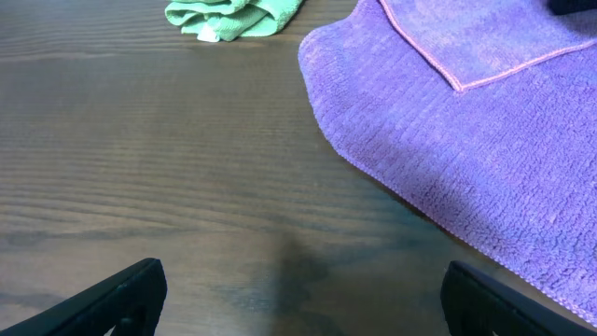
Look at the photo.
<question>What 3D move, in the hand's own frame, puts the fingertips on the green cloth located at (x=216, y=19)? Roughly is fine.</question>
<answer>left: 79 mm; up: 74 mm; forward: 248 mm</answer>
<question>Robot, how far forward along the tool axis is the purple cloth located at (x=483, y=152) from your fingertips? Roughly is fine.</question>
<answer>about 111 mm</answer>
<question>From the wrist camera, does the purple cloth located at (x=483, y=152) show up left or right of the gripper?</question>
<answer>right</answer>
